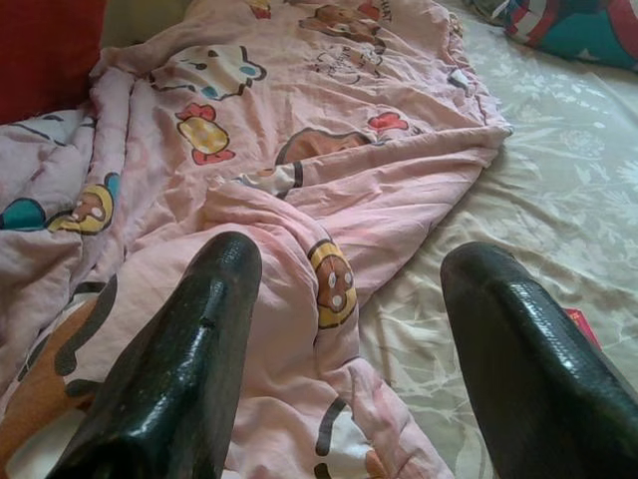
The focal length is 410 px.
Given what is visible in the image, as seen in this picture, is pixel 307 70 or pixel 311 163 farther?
pixel 307 70

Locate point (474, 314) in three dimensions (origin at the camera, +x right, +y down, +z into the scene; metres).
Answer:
(0.033, 0.015, 0.086)

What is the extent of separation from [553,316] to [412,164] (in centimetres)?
51.1

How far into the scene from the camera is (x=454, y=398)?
0.385m

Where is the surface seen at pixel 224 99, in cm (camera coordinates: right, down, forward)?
(-15.4, -23.3, 64.5)

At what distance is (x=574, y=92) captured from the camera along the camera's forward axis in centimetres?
87.7

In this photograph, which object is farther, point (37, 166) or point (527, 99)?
point (527, 99)

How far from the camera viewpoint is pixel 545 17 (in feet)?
3.143

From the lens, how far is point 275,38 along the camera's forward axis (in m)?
0.830

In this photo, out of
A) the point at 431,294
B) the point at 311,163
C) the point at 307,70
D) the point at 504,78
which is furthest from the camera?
the point at 504,78

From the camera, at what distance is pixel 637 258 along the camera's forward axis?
55.4 centimetres

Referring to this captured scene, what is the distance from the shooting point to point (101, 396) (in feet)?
0.198

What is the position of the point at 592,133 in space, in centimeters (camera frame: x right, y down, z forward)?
(52.9, -21.6, 77.2)

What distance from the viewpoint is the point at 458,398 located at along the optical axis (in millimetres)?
385

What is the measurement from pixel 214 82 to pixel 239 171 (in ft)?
0.770

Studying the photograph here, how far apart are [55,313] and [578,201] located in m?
0.705

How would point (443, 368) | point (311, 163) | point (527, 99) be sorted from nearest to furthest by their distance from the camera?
1. point (443, 368)
2. point (311, 163)
3. point (527, 99)

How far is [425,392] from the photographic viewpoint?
0.388 metres

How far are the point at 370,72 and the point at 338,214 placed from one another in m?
0.448

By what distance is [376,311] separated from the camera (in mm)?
442

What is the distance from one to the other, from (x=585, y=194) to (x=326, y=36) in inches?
23.52

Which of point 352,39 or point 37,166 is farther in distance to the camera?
point 352,39

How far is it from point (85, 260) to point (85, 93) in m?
0.435
